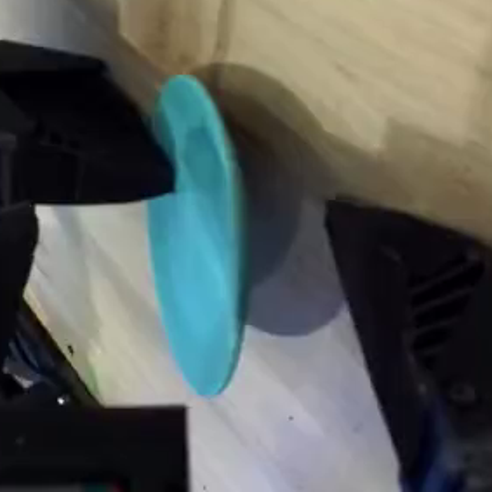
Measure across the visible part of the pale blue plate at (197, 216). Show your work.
True span ≈ 11.3 cm
Opposite edges: (196, 80), (196, 392)
Apparent span = 392 − 80 = 312 px
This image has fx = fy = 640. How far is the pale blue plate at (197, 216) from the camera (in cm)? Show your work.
Depth = focal length × true span ÷ apparent span = 640 × 11.3 ÷ 312 = 23.2 cm
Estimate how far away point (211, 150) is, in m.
0.213
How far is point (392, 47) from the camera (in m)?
0.171
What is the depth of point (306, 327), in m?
0.240
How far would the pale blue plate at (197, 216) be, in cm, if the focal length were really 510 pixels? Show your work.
Depth = focal length × true span ÷ apparent span = 510 × 11.3 ÷ 312 = 18.5 cm
